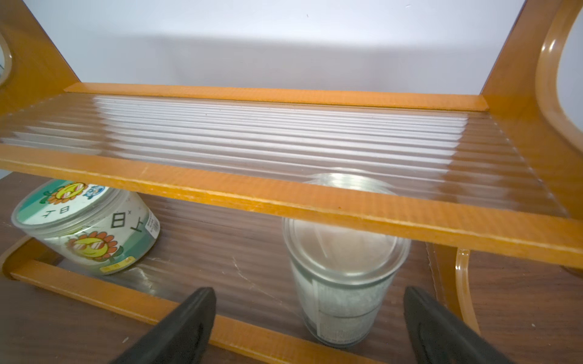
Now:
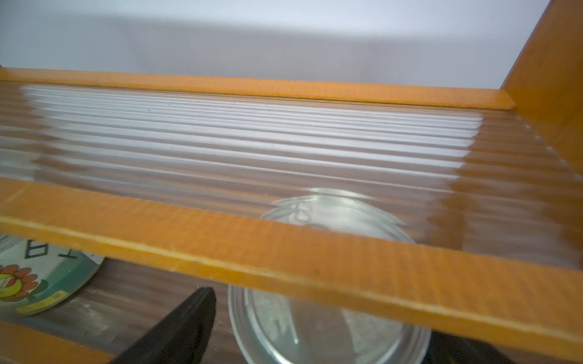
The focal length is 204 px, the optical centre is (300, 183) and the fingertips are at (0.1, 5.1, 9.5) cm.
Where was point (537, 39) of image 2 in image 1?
[500, 57]
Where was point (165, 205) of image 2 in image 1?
[241, 175]
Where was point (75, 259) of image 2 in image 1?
[140, 232]
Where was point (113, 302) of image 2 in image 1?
[168, 267]
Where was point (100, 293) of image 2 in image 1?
[158, 260]
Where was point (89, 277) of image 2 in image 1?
[149, 248]
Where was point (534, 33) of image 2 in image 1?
[499, 52]
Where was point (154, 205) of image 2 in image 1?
[233, 175]
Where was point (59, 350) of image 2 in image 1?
[134, 298]
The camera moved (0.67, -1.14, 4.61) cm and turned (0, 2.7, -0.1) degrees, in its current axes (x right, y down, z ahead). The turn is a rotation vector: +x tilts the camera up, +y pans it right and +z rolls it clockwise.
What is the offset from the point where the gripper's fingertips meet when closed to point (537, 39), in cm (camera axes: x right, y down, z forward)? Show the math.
Same point in image 1: (500, 57)
Lens distortion: small
Corrected for the turn = (500, 57) rotated by (0, -2.7, 0.1) degrees = (482, 63)
Disparity in x = 482 − 537 = -55 px
Pixels from centre = 482 − 300 = 182 px
Depth = (focal length × move right − pixels from centre × move ahead) / disparity = (204 × 0.67 − 182 × 4.61) / (-55) = (136.68 − 839.02) / (-55) = -702.34 / (-55) = 12.8 cm
Right of the camera ≈ 14.9 cm
Down from the camera ≈ -8.5 cm
From the fingertips = (right, down, depth) − fingertips = (14.9, -8.5, 12.8) − (0.1, 5.1, 9.5) = (14.8, -13.6, 3.3) cm
Between the fingers? no
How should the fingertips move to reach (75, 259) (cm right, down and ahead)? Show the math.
Same point in image 1: (140, 232)
Lens distortion: small
Corrected for the turn = (140, 232) rotated by (0, -2.7, 0.1) degrees = (124, 234)
Disparity in x = 124 − 75 = 49 px
Pixels from centre = 124 − 300 = -176 px
Depth = (focal length × move right − pixels from centre × move ahead) / disparity = (204 × 0.67 − (-176) × 4.61) / 49 = (136.68 − (-811.36)) / 49 = 948.04 / 49 = 19.3 cm
Right of the camera ≈ -21.4 cm
Down from the camera ≈ 6.7 cm
From the fingertips = (right, down, depth) − fingertips = (-21.4, 6.7, 19.3) − (0.1, 5.1, 9.5) = (-21.5, 1.6, 9.8) cm
Between the fingers? no
